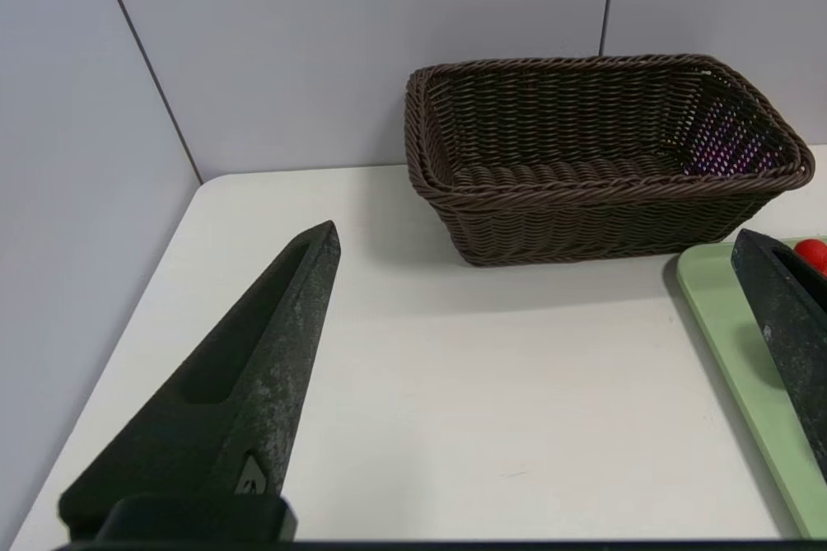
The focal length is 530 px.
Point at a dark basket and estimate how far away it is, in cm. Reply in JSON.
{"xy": [601, 156], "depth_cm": 54.1}
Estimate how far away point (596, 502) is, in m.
0.300
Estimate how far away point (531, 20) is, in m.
0.467
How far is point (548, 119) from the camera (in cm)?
51.1
